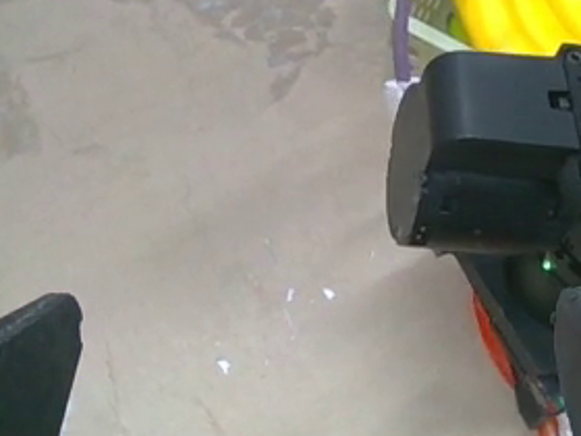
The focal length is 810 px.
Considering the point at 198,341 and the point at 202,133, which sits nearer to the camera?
the point at 198,341

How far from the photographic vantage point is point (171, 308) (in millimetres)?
455

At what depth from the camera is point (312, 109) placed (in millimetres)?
529

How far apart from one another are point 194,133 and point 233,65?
62 millimetres

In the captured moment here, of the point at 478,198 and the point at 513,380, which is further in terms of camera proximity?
the point at 513,380

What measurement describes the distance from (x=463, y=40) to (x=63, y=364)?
0.43 m

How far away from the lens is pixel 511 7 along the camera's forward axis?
0.47 m

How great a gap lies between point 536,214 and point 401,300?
0.21m

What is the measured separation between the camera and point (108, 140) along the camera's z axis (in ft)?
1.67

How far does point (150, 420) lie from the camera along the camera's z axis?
1.393 ft

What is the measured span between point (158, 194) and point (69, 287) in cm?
7.5

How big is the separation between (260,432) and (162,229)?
0.431 ft

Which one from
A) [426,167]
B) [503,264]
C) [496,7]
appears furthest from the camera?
[496,7]

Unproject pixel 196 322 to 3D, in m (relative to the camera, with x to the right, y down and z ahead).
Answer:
(-0.051, 0.057, 0.452)

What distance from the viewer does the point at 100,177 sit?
49.4 cm

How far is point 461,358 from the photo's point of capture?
0.45 metres

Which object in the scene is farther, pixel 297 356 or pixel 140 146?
pixel 140 146

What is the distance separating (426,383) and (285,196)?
0.458ft

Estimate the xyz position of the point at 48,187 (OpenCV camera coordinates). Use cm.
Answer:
(-14.2, -1.8, 48.8)

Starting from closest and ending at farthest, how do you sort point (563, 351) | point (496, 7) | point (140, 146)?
1. point (563, 351)
2. point (496, 7)
3. point (140, 146)

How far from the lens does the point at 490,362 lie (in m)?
0.45

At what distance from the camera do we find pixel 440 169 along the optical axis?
24.5 cm

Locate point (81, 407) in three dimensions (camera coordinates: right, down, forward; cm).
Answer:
(-10.6, 9.6, 42.6)
